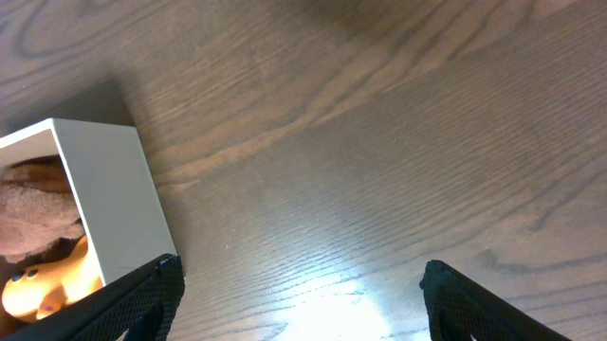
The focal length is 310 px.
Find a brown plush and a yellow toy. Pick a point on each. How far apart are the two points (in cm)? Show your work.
Brown plush: at (39, 208), depth: about 30.6 cm
Yellow toy: at (47, 287), depth: about 30.5 cm
Gap in the image plane: about 7.9 cm
Depth gap = 30.6 - 30.5 = 0.1 cm
Straight-line distance = sqrt(gap in the image plane^2 + depth gap^2) = sqrt(7.9^2 + 0.1^2) = 7.9 cm
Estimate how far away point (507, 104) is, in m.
0.284
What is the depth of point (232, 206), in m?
0.337
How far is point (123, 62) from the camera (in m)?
0.353
